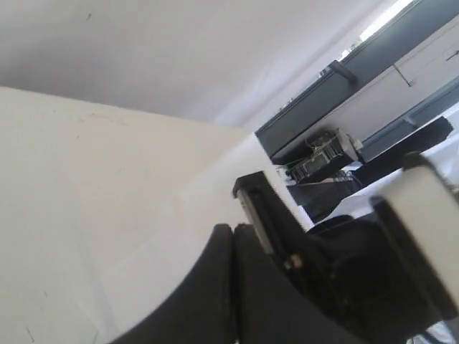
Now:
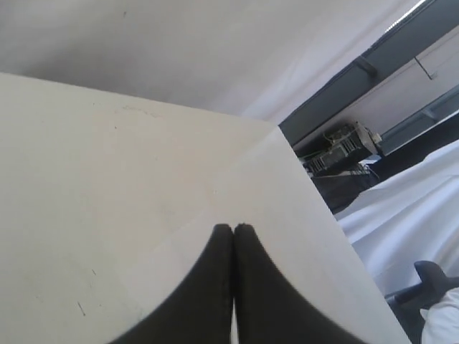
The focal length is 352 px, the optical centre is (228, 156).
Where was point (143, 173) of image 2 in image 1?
[102, 183]
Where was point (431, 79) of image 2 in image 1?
[410, 85]
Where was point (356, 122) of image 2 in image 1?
[337, 128]
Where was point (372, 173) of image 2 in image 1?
[355, 180]
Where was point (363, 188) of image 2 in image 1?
[346, 195]
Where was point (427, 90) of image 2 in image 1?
[406, 97]
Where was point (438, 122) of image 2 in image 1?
[418, 128]
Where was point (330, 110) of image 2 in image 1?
[311, 117]
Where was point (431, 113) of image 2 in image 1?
[411, 119]
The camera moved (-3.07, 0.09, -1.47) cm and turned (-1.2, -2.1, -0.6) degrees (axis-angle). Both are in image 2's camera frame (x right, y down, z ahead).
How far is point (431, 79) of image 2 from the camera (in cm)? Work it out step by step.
Same point in image 1: (410, 85)
Lens distortion: small
Without the rotation = (410, 85) rotated by (1.2, 2.1, 0.6) degrees = (428, 78)
Shift in x = 428 - 431 = -3 px, too small to triangulate
Depth ≈ 265.6 cm
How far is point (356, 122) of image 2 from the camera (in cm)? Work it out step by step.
Same point in image 1: (337, 128)
Lens distortion: small
Without the rotation = (337, 128) rotated by (1.2, 2.1, 0.6) degrees = (352, 121)
Shift in x = 352 - 356 = -4 px, too small to triangulate
Depth ≈ 262.3 cm
